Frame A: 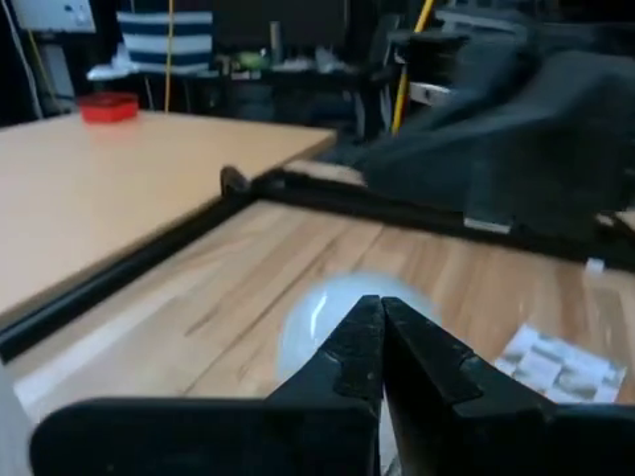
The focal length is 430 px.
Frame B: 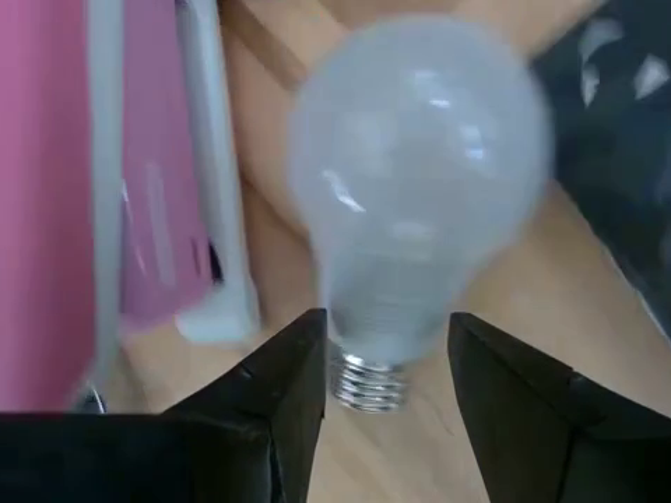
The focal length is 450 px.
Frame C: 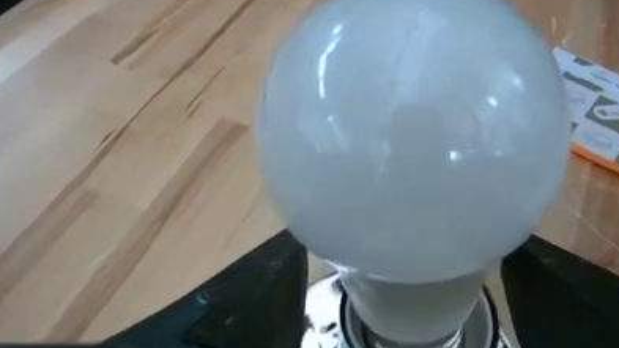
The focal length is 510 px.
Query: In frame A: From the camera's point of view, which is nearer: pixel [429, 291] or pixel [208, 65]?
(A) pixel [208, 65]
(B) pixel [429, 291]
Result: B
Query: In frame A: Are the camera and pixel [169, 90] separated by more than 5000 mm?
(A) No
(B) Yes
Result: A
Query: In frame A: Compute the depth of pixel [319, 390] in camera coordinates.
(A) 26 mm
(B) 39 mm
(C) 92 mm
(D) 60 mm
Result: D
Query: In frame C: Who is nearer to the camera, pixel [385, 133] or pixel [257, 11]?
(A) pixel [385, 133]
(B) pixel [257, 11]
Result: A
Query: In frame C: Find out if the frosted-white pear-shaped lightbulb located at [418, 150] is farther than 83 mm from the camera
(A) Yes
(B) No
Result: B
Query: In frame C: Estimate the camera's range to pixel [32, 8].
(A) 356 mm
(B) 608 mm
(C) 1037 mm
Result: A
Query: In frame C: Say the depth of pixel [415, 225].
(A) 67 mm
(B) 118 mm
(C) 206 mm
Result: A
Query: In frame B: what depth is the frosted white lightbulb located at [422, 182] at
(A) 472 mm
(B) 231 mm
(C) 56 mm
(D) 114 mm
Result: D
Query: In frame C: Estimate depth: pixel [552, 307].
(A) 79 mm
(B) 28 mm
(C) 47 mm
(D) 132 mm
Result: A
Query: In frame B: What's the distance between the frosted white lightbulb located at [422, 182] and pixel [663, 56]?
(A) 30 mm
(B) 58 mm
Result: B
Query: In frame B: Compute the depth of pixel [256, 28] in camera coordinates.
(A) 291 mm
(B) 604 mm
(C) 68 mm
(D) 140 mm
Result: D
